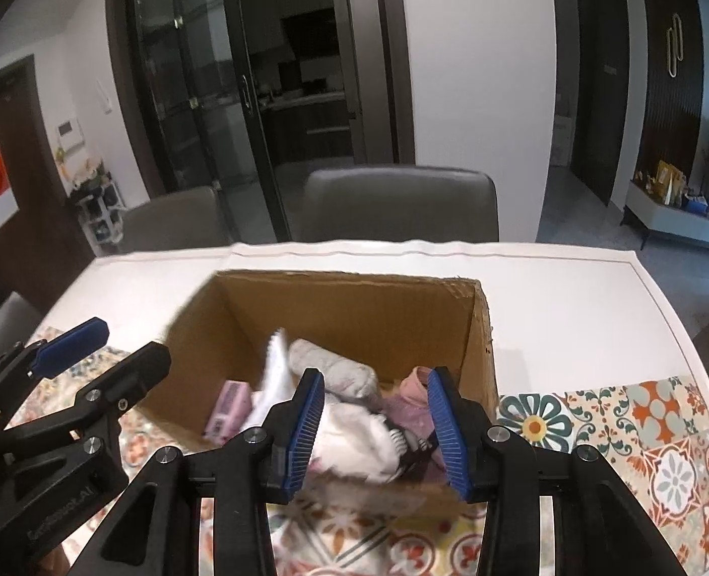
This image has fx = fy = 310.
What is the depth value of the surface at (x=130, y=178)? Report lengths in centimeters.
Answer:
About 145.8cm.
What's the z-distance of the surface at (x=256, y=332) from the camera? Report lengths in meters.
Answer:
About 0.304m.
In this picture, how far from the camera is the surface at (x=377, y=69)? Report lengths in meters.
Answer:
About 1.079m.
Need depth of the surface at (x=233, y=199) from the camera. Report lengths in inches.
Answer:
About 64.0in.
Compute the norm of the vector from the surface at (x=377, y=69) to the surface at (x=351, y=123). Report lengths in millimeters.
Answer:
About 338mm.
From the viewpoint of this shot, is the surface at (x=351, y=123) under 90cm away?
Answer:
No.
